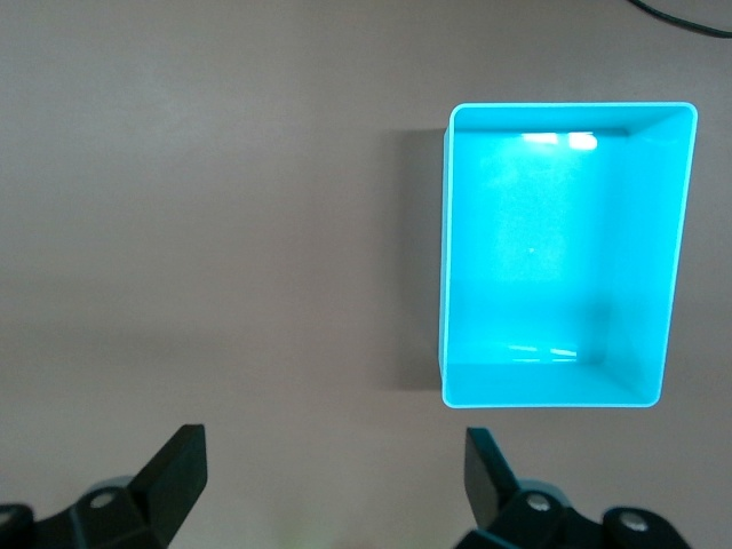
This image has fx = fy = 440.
Can you tell if the turquoise bin at (446, 253) is closer to the camera than pixel (613, 532)?
(A) No
(B) Yes
(A) No
What depth does the camera see pixel (73, 510) at?
(A) 16.8 cm
(B) 6.4 cm
(C) 10.3 cm
(D) 27.2 cm
(C) 10.3 cm
At what distance from the camera does pixel (605, 415) appear?
(A) 35.1 cm
(B) 59.2 cm
(C) 20.9 cm
(D) 99.8 cm
(B) 59.2 cm
What's the camera depth reading for pixel (638, 223)?
(A) 110.6 cm
(B) 50.9 cm
(C) 23.4 cm
(D) 240.3 cm
(B) 50.9 cm
